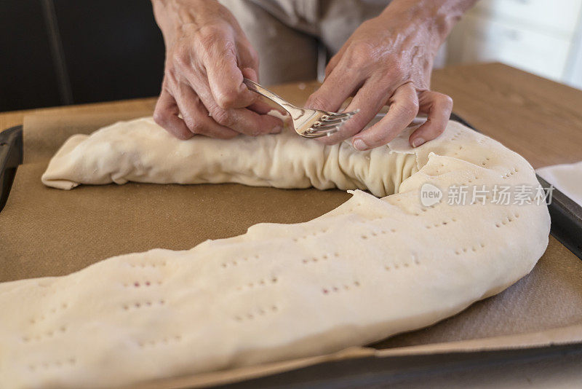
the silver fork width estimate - 2cm
